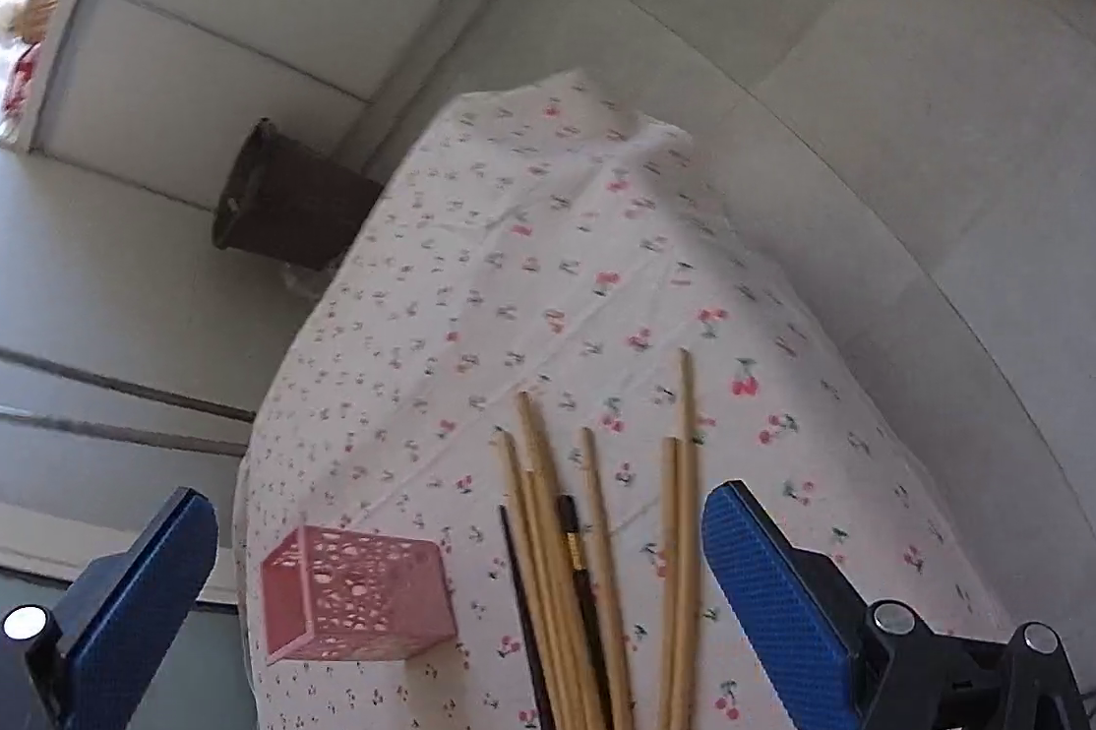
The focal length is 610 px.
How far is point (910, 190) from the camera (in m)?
0.407
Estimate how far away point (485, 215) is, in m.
0.426
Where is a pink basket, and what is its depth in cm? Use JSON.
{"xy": [342, 596], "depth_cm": 30.8}
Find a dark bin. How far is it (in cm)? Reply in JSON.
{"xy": [293, 206], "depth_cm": 102.9}
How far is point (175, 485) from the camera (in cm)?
81.4
